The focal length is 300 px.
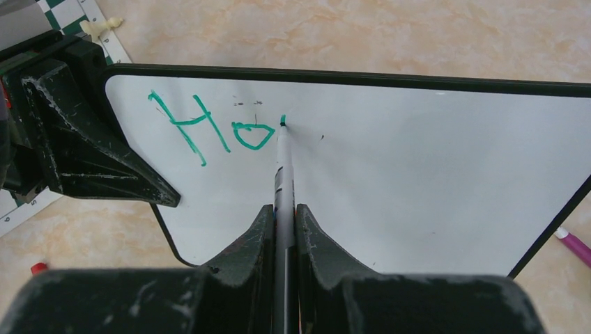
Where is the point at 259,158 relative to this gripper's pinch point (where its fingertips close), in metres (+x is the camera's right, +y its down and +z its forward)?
(-0.020, -0.028, 0.054)

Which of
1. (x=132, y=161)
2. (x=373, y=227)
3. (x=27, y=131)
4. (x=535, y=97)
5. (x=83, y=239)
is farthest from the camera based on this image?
(x=83, y=239)

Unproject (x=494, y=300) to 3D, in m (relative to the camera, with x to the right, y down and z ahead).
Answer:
(0.022, 0.015, 0.033)

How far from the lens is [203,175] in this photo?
0.221 m

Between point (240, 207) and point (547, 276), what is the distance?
0.307m

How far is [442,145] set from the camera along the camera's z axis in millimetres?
177

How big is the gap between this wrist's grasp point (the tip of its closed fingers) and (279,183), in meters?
0.014

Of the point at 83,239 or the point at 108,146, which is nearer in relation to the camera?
the point at 108,146

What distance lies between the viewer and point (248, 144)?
7.77 inches

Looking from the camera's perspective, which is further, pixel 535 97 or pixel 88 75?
pixel 88 75

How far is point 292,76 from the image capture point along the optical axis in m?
0.163

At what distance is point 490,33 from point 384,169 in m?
0.271

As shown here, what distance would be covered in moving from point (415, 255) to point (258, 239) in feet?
0.651

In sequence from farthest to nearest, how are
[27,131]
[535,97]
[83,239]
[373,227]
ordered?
[83,239] > [373,227] > [27,131] > [535,97]

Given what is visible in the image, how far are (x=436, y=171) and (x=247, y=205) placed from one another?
0.450 ft

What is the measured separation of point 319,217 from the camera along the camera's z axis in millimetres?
233

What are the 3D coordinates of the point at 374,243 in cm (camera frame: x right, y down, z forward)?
(6.5, 6.2, 24.7)

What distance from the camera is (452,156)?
0.595ft

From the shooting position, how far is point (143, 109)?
0.191 m

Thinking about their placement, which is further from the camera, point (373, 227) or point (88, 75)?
point (373, 227)

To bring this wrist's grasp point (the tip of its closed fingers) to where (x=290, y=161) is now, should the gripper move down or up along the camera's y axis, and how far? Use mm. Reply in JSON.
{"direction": "up", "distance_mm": 24}

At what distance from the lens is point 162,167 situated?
22.1 centimetres

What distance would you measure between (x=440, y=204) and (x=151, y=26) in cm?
40.0

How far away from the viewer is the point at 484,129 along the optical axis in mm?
166

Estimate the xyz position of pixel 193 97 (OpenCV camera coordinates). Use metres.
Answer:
(-0.062, -0.043, 0.181)

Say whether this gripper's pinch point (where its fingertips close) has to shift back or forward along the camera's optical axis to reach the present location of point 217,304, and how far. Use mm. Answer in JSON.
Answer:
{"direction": "back", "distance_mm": 116}

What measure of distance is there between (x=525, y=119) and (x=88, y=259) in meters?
0.421
